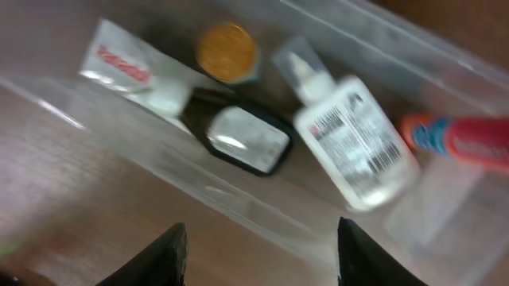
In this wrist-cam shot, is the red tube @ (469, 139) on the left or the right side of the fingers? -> Right
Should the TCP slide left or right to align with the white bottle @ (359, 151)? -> Right
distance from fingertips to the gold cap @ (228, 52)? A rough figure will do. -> 13 cm
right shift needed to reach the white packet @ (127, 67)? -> No
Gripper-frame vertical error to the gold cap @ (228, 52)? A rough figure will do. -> Up by 5 cm
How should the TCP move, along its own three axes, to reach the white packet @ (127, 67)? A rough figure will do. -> Left by 10 cm / up by 4 cm / forward by 14 cm
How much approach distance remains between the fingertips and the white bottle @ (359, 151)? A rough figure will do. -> 10 cm
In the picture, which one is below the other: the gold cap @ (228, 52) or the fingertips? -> The fingertips
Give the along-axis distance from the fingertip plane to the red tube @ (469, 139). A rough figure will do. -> 5 cm
